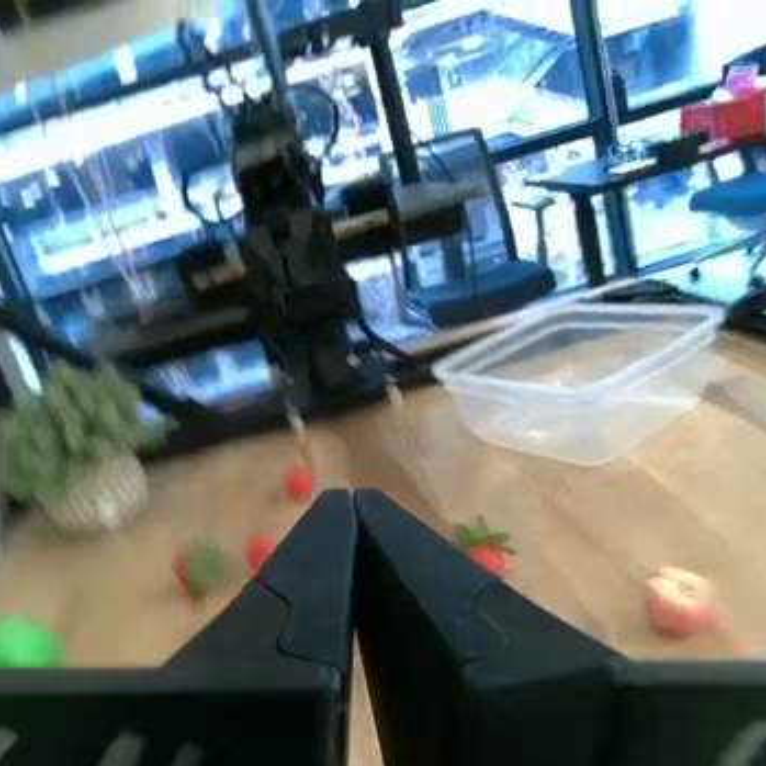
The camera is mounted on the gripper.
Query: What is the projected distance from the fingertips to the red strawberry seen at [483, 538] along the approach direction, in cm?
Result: ~30.1 cm.
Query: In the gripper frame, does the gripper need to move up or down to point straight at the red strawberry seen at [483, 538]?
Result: Down.
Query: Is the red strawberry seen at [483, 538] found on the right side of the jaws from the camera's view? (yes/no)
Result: Yes.
